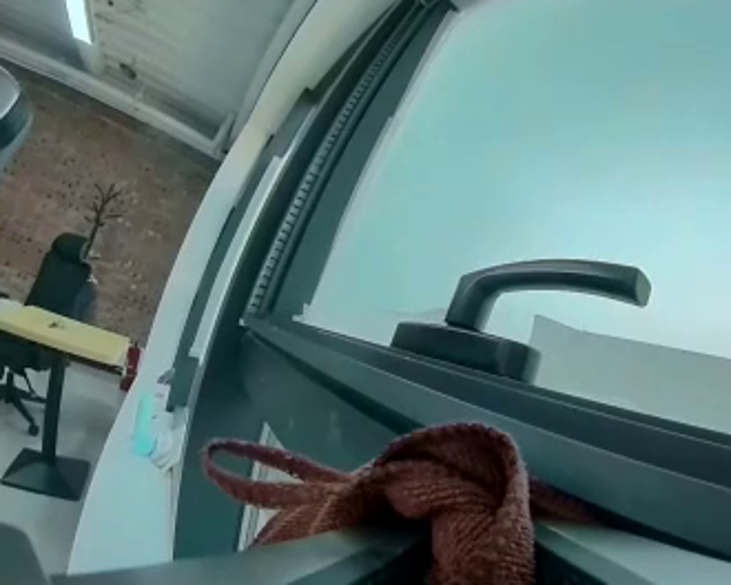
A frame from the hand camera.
### Depth to point (328, 267), please. Round it. Tell me briefly.
Maybe 55 cm.

### Depth to the cloth at (466, 539), please. Round it. Tell me briefly.
Maybe 7 cm.

### Depth to point (444, 140), please. Round it. Tell me briefly.
Maybe 40 cm.

### Depth to point (435, 346), please. Round it. Tell me briefly.
Maybe 20 cm.

### Depth to point (284, 262), please. Round it. Tell me briefly.
Maybe 54 cm.

### Depth to point (694, 515), please. Round it. Tell me briefly.
Maybe 4 cm.

